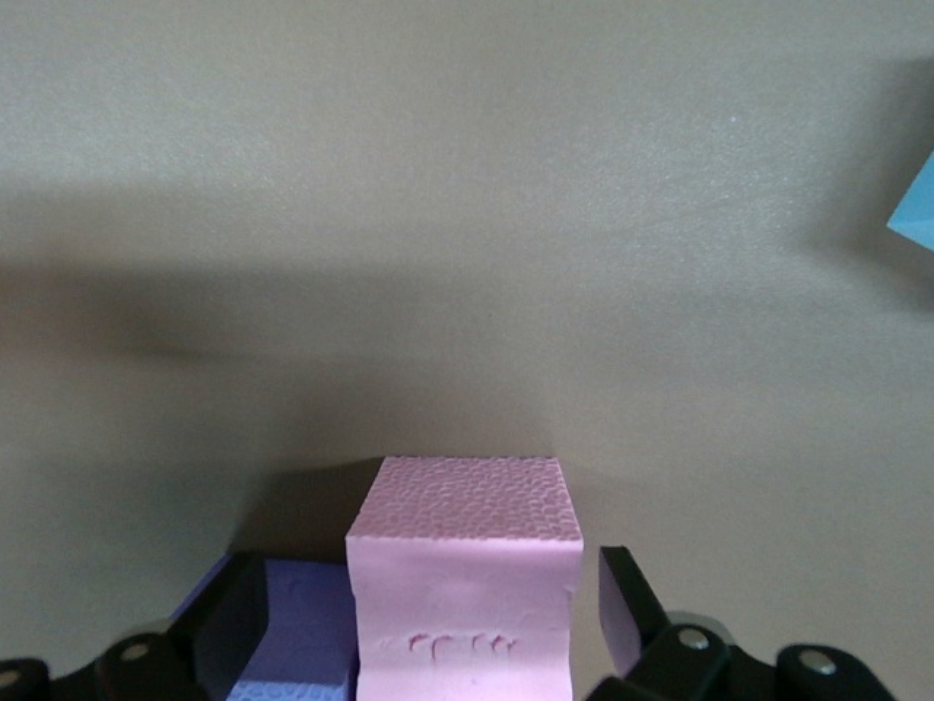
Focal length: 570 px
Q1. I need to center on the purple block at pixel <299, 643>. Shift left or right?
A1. left

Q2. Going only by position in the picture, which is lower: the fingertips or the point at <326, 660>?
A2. the point at <326, 660>

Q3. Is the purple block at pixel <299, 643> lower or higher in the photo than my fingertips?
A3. lower

